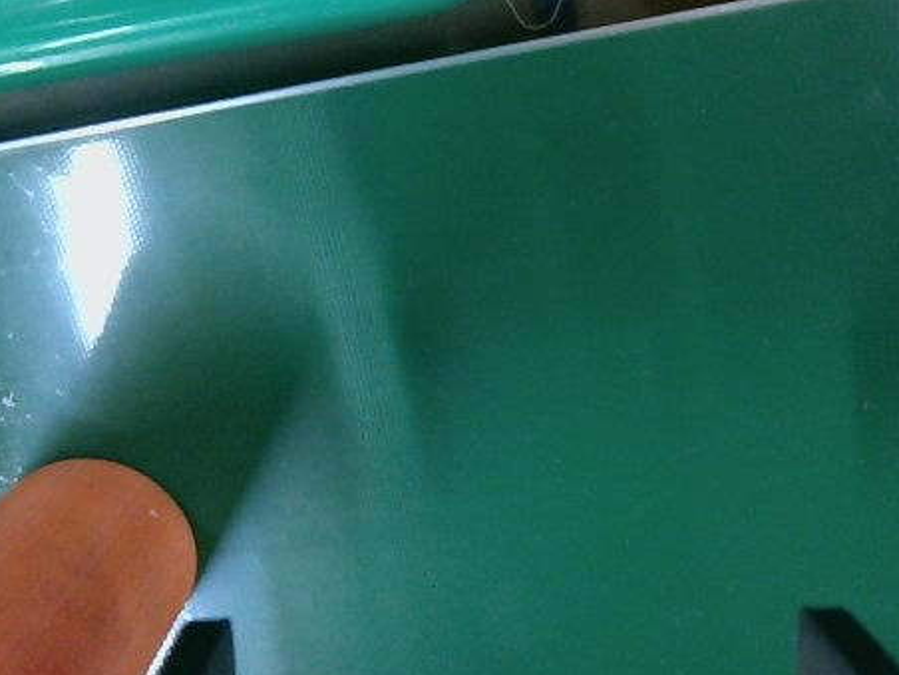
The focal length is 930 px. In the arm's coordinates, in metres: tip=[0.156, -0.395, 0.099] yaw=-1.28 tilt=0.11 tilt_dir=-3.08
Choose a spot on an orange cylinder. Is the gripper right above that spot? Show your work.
Orange cylinder: at (14, 648)
Where the gripper would land: (502, 542)
Offset right in the picture: about -0.075 m
Offset up in the picture: about 0.012 m, after correcting for the viewing angle (in raw pixels, the point is below the landing spot)
Picture right, in the arm's axes = (cos(yaw), sin(yaw)) = (cos(-1.28), sin(-1.28)) = (0.287, -0.958)
Picture up, in the arm's axes = (-sin(yaw), cos(yaw)) = (0.958, 0.287)
Move = offset right * picture right + offset up * picture up = -0.075 * (0.287, -0.958) + 0.012 * (0.958, 0.287) = (-0.010, 0.075) m
Target = tip + move = (0.156, -0.395) + (-0.010, 0.075) = (0.146, -0.320) m
Distance to move = sqrt((-0.010)^2 + 0.075^2) = 0.076 m
Lined up (within 0.02 m)? 0.076 >= 0.02, so no
